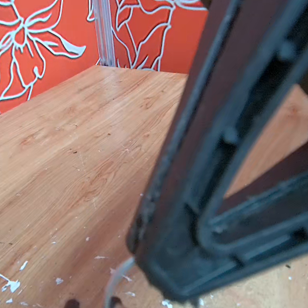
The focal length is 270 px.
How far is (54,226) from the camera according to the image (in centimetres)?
28.6

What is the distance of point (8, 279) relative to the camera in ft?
0.760

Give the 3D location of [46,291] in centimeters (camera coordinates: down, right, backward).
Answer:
(11.7, -9.7, -22.5)

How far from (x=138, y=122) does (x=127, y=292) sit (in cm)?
29.4

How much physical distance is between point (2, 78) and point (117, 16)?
1.221 feet

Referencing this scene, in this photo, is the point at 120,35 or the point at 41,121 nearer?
the point at 41,121

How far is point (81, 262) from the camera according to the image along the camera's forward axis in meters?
0.251

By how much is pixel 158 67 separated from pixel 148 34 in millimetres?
86

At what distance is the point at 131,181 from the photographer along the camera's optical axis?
0.347m

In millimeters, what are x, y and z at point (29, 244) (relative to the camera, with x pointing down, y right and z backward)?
(91, -133, -265)

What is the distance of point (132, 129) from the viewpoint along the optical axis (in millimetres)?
456

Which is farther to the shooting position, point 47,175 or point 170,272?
point 47,175

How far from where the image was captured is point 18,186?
34.2cm

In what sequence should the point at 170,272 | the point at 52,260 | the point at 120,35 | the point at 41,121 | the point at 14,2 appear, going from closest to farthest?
the point at 170,272
the point at 52,260
the point at 41,121
the point at 14,2
the point at 120,35

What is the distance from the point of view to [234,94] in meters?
0.052

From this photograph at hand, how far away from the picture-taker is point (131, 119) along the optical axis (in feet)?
1.589

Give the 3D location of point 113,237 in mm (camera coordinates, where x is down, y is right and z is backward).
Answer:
(82, -43, -277)

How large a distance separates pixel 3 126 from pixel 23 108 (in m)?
0.080

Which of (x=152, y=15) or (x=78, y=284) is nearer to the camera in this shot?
(x=78, y=284)

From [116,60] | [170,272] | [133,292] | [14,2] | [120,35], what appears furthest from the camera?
[116,60]

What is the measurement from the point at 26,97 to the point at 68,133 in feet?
0.818

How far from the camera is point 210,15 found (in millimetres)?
71

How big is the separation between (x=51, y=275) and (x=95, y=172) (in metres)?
0.152
